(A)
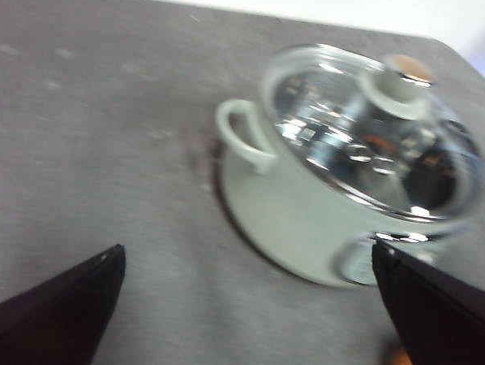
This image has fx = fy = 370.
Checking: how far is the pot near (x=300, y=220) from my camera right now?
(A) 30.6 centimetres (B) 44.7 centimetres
(A)
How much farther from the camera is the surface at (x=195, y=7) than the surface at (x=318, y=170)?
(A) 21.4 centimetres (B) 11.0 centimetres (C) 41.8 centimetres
(C)
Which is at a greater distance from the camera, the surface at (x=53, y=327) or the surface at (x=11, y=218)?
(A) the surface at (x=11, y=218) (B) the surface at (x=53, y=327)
(A)
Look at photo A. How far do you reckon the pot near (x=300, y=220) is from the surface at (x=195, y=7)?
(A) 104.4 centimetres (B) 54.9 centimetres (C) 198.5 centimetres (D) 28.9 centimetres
(B)
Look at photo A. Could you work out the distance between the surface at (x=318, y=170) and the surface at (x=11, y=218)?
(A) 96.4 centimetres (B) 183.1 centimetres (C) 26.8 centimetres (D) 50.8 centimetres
(C)
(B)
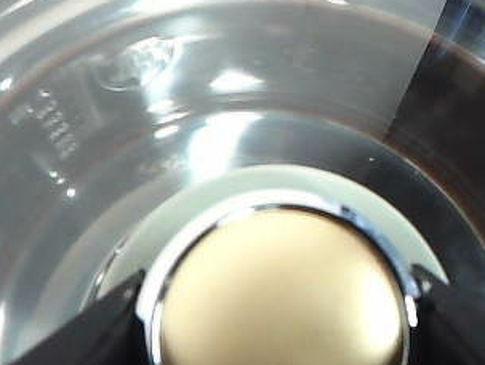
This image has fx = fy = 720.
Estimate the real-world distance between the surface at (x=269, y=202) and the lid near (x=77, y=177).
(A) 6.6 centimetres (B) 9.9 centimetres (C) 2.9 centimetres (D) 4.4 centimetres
(B)
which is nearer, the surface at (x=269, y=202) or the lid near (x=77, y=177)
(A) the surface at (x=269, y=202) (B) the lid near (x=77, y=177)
(A)
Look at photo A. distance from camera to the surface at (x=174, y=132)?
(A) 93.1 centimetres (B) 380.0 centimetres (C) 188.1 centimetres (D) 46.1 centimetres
(D)
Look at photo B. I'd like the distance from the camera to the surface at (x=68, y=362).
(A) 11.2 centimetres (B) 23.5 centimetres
(A)
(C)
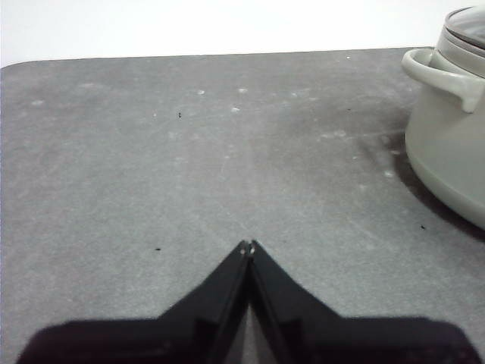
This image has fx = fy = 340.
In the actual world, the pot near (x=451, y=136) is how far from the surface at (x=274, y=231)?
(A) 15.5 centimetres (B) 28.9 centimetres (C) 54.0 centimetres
(A)
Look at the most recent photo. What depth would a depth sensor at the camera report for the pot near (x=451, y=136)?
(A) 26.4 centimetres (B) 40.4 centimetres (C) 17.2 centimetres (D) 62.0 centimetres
(A)
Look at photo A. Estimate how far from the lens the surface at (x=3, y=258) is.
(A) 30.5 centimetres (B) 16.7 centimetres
(A)
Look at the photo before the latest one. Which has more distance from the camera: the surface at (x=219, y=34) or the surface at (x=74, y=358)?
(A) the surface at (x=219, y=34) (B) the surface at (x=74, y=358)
(A)
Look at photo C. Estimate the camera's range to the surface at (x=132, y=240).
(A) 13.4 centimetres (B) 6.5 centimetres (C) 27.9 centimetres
(C)
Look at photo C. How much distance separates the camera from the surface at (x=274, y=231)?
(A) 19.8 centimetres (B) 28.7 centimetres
(B)
